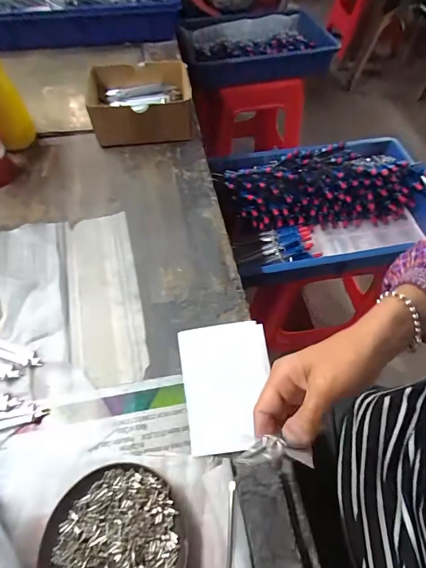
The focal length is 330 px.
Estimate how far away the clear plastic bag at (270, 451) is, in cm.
23.7
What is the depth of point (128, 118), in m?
0.500
